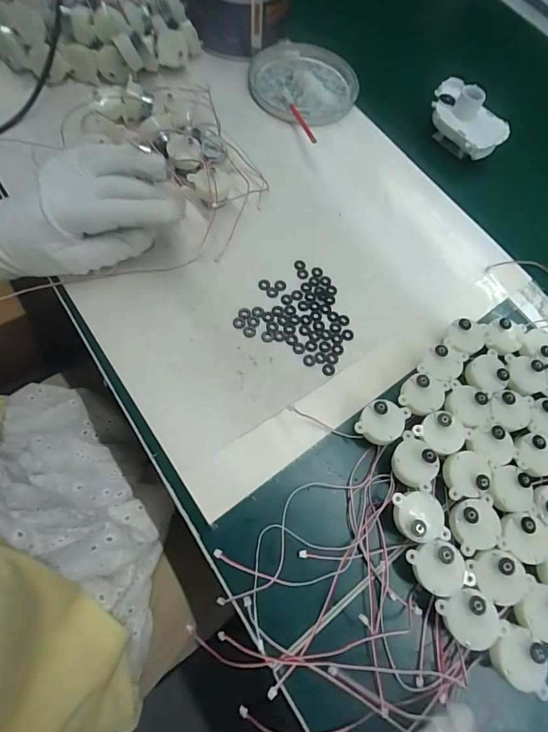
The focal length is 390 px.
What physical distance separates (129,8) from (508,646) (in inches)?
25.04

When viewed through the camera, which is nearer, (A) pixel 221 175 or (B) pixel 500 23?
(A) pixel 221 175

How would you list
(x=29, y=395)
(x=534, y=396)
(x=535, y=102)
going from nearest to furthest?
(x=534, y=396)
(x=29, y=395)
(x=535, y=102)

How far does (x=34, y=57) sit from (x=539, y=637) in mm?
659

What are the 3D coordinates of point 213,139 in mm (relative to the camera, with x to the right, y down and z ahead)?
(-57, -219, 366)

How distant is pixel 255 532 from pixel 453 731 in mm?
157

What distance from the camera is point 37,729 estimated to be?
0.313m

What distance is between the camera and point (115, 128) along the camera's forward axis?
0.369 m

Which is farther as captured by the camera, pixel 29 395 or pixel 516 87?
pixel 516 87

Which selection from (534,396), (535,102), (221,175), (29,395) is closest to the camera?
(534,396)

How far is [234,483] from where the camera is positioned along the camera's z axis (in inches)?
11.41

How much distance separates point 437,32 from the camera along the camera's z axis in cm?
66.8

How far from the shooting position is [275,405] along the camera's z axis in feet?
1.013

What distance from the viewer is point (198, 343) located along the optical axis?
1.064 feet

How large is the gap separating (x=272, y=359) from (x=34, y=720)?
1.042ft

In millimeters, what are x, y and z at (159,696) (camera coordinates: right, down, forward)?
(-213, 627, 792)

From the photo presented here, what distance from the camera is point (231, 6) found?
1.324 ft

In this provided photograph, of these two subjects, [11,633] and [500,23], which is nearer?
[11,633]

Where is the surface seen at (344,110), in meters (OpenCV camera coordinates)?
(0.084, -0.302, 0.433)

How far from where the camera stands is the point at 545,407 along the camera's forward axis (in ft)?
0.965

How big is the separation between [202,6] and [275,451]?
476mm

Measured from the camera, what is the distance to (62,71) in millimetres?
407

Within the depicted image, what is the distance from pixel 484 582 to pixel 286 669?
13.9cm
